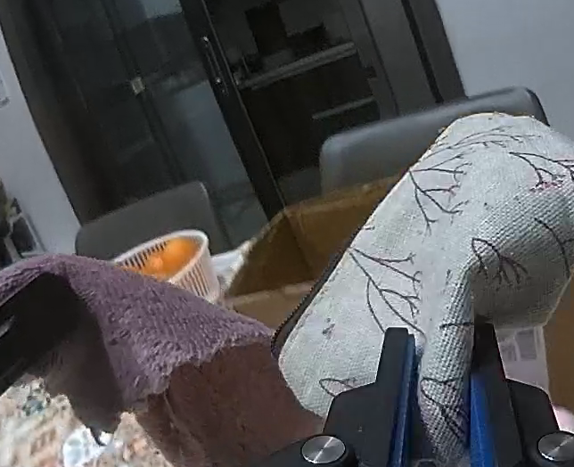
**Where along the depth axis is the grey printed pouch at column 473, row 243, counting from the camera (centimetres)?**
10.6 cm.

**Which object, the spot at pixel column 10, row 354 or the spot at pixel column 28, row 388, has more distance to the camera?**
The spot at pixel column 28, row 388.

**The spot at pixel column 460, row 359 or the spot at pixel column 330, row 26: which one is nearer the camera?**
The spot at pixel column 460, row 359.

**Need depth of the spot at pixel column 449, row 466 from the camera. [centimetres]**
9.9 cm.

